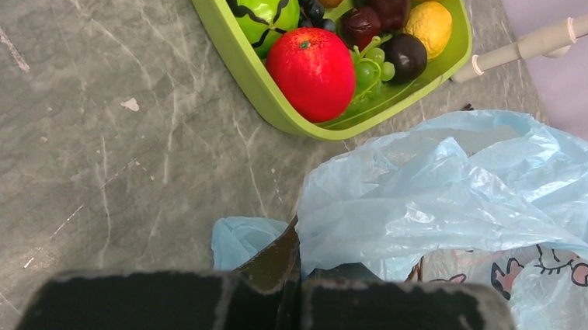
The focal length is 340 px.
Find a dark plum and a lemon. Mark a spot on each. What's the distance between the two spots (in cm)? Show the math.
Dark plum: pixel (406, 54), depth ≈ 40.9 cm
Lemon: pixel (431, 23), depth ≈ 43.1 cm
Offset in the image plane ≈ 6.1 cm
Depth offset = 43.1 - 40.9 = 2.2 cm
Distance = sqrt(offset in the image plane^2 + depth offset^2) = sqrt(6.1^2 + 2.2^2) = 6.5 cm
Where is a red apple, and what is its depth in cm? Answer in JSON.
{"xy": [311, 62], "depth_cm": 25.9}
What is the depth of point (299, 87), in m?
0.264
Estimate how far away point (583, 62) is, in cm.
73.4
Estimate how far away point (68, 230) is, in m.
0.237
